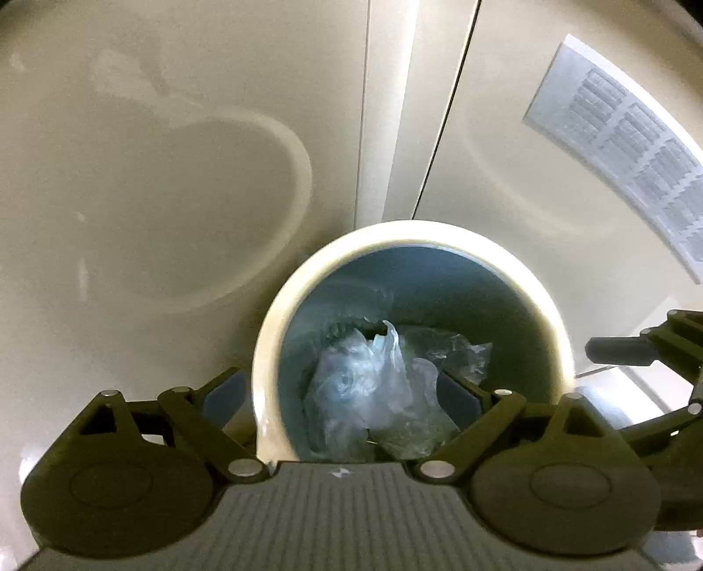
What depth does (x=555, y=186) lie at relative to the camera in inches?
9.05

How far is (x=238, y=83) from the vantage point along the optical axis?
0.396 feet

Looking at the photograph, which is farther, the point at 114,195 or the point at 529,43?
the point at 529,43

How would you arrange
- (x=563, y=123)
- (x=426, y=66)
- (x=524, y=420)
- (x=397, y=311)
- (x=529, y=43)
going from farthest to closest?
(x=397, y=311) → (x=426, y=66) → (x=563, y=123) → (x=529, y=43) → (x=524, y=420)

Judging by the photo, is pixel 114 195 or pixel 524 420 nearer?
pixel 524 420

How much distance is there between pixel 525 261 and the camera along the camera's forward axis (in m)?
0.328

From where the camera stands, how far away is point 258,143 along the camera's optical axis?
0.530ft

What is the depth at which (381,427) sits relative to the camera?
1.335 feet

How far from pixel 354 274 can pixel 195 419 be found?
0.885 ft

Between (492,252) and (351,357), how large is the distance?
0.239 m

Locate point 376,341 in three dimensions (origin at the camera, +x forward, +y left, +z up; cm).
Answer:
(44.9, -4.5, -6.6)

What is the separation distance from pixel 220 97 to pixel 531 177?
25.3cm

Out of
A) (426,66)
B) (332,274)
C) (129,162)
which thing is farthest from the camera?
(332,274)

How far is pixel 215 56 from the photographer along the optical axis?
10.0cm

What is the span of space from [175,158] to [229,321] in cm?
16.3

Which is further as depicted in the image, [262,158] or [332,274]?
[332,274]

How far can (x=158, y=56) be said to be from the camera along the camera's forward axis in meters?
0.080

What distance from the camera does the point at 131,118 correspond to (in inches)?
3.49

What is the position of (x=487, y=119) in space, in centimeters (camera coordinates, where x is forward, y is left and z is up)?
(22.8, -12.1, 14.6)

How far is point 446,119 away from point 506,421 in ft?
0.889

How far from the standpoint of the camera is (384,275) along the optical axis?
363 millimetres

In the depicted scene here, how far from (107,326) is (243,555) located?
14.9cm

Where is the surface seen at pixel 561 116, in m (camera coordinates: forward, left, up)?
(0.176, -0.160, 0.130)
